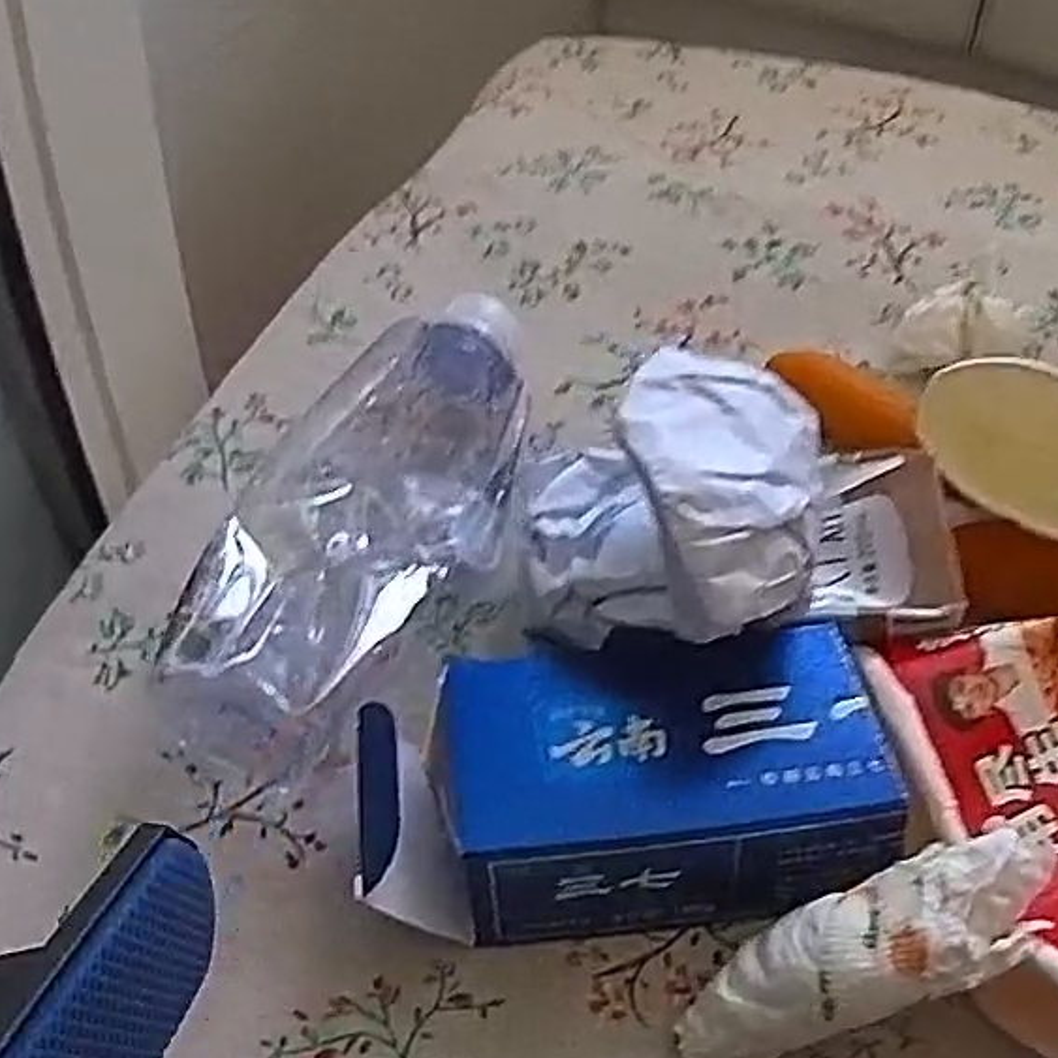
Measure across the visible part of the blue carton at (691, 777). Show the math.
Actual size ~ 10.6 cm
Opposite edges: (448, 802), (891, 758)
Apparent size = sqrt((891 - 448)**2 + (802 - 758)**2) = 445 px
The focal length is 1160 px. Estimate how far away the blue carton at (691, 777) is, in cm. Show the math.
Depth = focal length * actual size / apparent size = 1160 * 10.6 / 445 = 27.6 cm
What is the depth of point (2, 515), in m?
0.344
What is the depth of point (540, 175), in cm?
50.5
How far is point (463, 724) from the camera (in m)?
0.271
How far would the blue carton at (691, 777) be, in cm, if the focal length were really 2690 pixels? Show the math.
Depth = focal length * actual size / apparent size = 2690 * 10.6 / 445 = 64.1 cm
